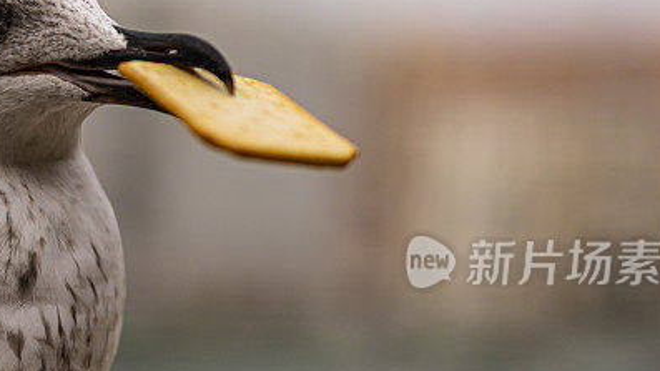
The estimated length of the yellow cracker in beak at (241, 115) is 83 mm.
